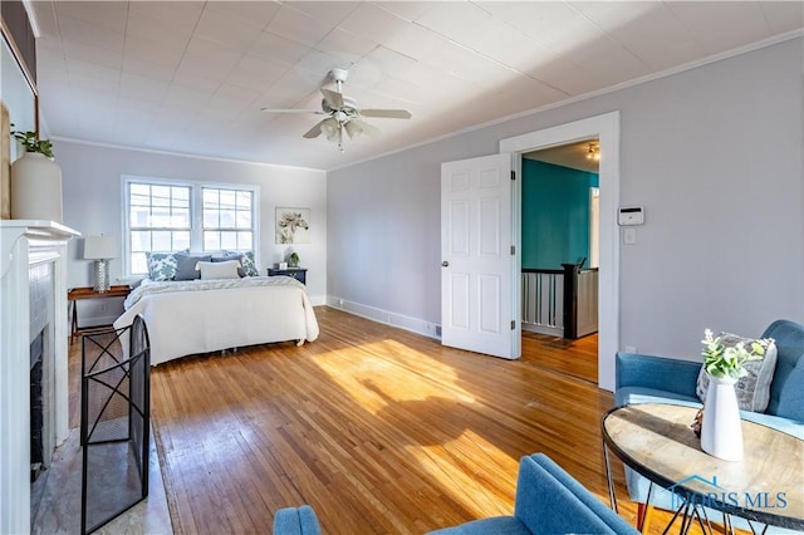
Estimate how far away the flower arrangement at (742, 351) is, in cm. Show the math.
Edge pixels: (701, 339), (768, 350)
Physical size ≈ 21.1 cm
Apparent size = sqrt((768 - 701)^2 + (350 - 339)^2) = 68 px
Focal length ≈ 390 px
Depth = focal length * physical size / apparent size = 390 * 21.1 / 68 = 121.0 cm
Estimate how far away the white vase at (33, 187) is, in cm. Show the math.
Edge pixels: (36, 152), (36, 220)
Physical size ≈ 26.6 cm
Apparent size = 220 - 152 = 68 px
Depth = focal length * physical size / apparent size = 390 * 26.6 / 68 = 152.6 cm
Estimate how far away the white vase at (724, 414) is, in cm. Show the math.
Edge pixels: (723, 376), (723, 460)
Physical size ≈ 25.7 cm
Apparent size = 460 - 376 = 84 px
Depth = focal length * physical size / apparent size = 390 * 25.7 / 84 = 119.3 cm
